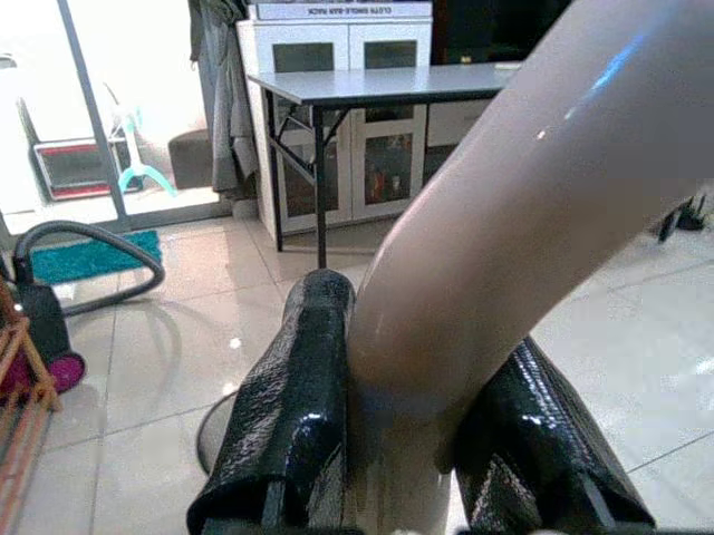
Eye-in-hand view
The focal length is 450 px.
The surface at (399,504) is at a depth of 78 mm.
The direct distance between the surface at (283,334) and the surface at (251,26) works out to 1595 mm.
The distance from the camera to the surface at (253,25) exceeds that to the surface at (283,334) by 1348 mm.
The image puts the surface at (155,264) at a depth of 1326 mm.
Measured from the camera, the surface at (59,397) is 1098 mm away.
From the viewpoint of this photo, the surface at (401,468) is 71 mm away.
